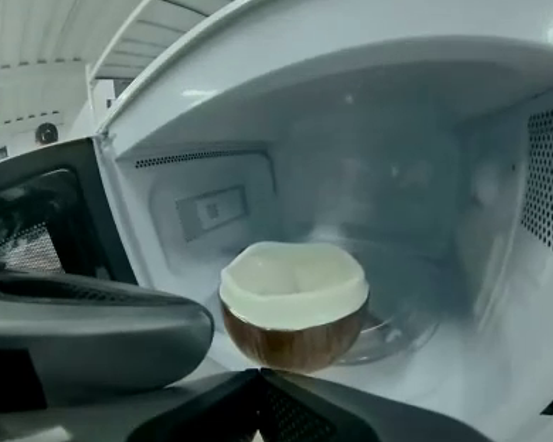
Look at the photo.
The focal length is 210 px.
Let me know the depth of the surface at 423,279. Seen from the camera, the surface at 423,279 lies at a depth of 22.6 centimeters.
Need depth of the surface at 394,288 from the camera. The camera is separated from the surface at 394,288 by 22.1 centimeters.
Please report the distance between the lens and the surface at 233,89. The camera's distance to the surface at 233,89 comes out to 8.5 centimeters.
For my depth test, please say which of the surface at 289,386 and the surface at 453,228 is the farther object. Looking at the surface at 289,386 and the surface at 453,228, the one further back is the surface at 453,228.
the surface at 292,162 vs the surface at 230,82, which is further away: Comparing the surface at 292,162 with the surface at 230,82, the object at greater depth is the surface at 292,162.
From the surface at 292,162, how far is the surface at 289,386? A string stretched from the surface at 292,162 to the surface at 289,386 would measure 33.6 centimeters.
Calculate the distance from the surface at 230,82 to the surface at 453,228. The vector from the surface at 230,82 to the surface at 453,228 has a length of 30.5 centimeters.
